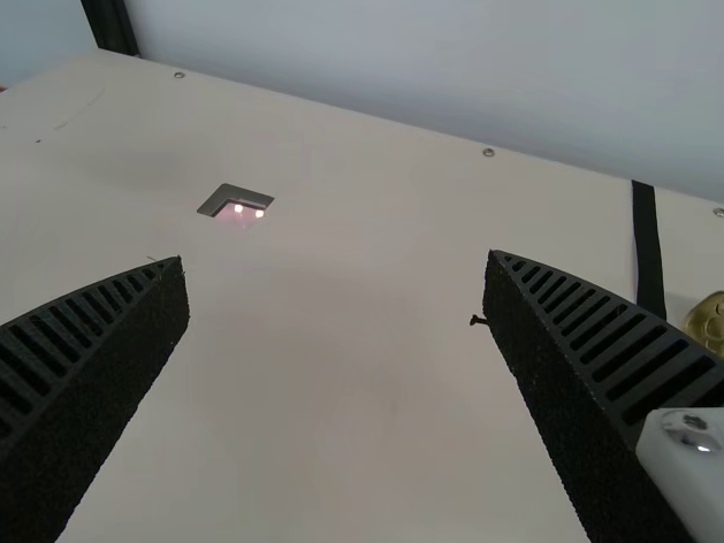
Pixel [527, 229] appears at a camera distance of 0.462 metres.
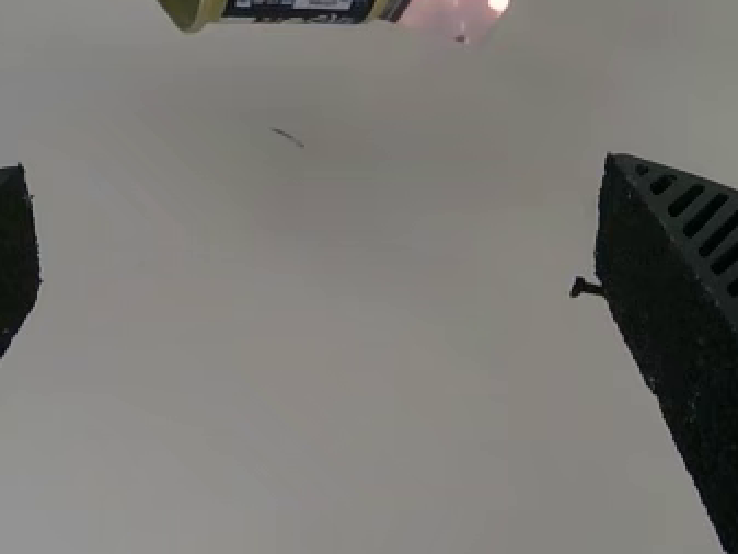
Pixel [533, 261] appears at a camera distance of 0.319 metres.
